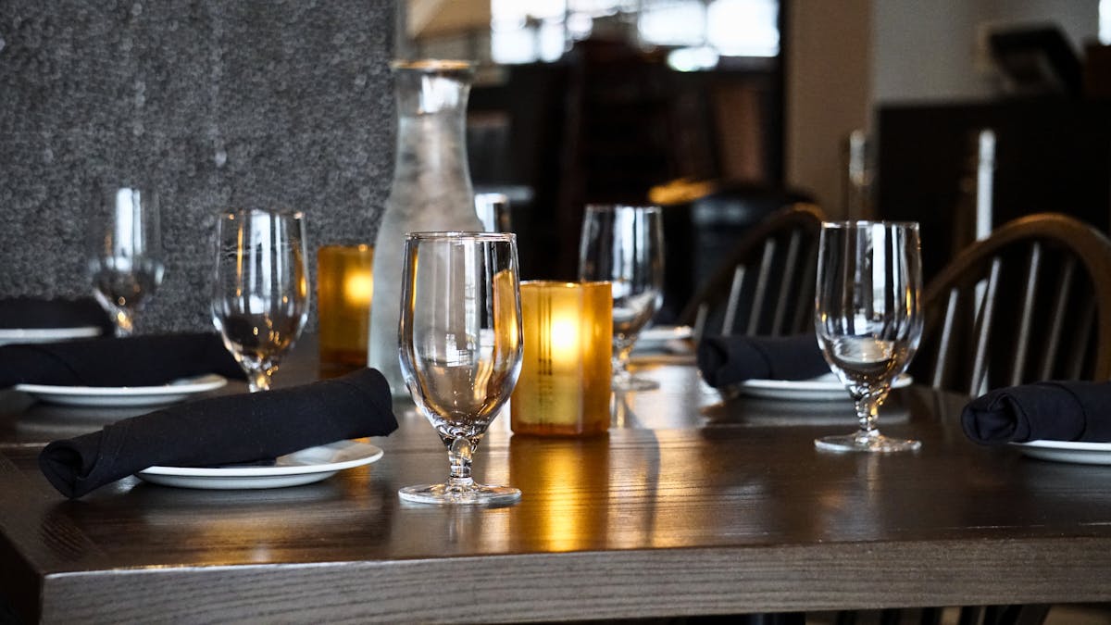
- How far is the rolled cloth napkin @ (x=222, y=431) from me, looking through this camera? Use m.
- 1.416 m
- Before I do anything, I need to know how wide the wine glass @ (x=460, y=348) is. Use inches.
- 2.8 in
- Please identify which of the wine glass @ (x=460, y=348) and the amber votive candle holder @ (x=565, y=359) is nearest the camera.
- the wine glass
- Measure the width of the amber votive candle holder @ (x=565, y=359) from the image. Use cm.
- 6.3 cm
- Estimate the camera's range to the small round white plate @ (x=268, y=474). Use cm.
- 140.9 cm
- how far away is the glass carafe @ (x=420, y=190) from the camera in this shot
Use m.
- 1.866 m
